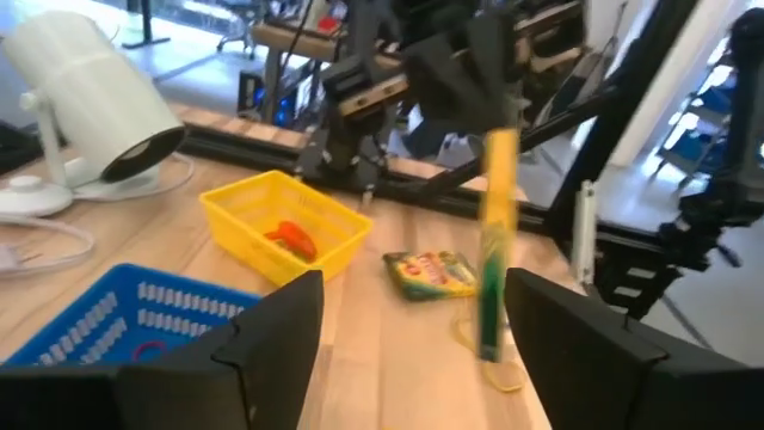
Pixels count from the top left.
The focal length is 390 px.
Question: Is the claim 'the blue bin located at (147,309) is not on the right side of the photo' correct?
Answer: yes

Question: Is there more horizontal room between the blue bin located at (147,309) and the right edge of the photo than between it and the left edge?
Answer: yes

